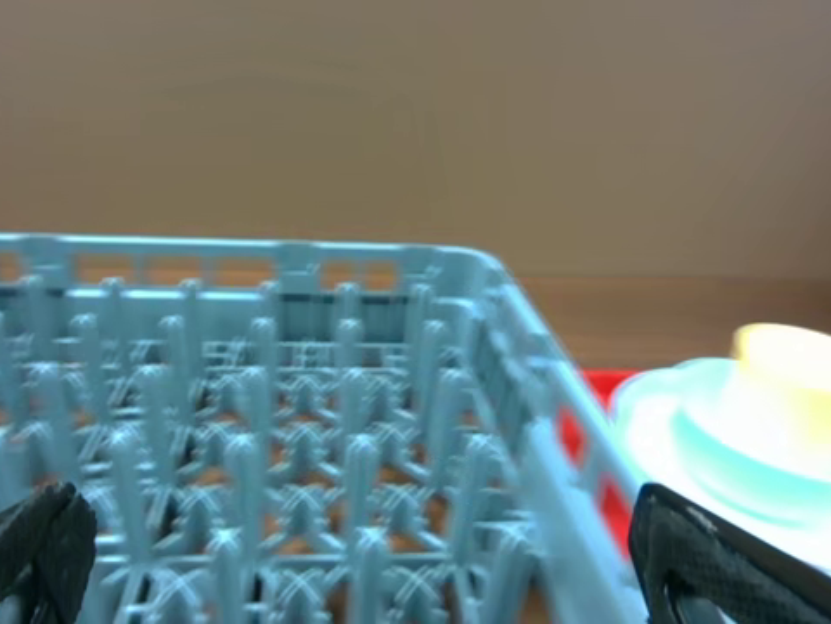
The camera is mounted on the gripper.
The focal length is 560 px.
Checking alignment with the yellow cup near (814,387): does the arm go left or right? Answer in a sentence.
The lateral correction needed for the yellow cup near (814,387) is to the right.
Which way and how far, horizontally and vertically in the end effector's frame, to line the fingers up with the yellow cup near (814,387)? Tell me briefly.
Move the gripper 24.6 centimeters right and 9.7 centimeters down.
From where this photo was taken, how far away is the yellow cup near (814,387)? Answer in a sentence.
The z-distance from the camera to the yellow cup near (814,387) is 30.2 centimeters.
